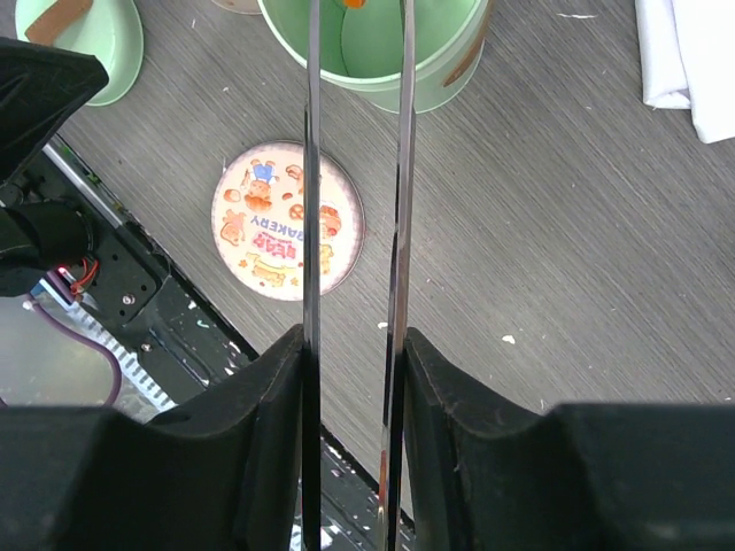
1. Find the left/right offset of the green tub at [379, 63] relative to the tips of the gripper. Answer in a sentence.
The lateral shift required before the jaws line up with the green tub at [379, 63] is 1.6 centimetres right.
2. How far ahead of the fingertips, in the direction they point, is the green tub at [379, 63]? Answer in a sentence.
The approach depth from the fingertips to the green tub at [379, 63] is about 26.1 centimetres.
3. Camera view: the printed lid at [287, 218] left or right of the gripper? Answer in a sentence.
To reach the printed lid at [287, 218], the hand has to go left.
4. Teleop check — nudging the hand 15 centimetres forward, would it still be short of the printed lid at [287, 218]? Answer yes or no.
Yes
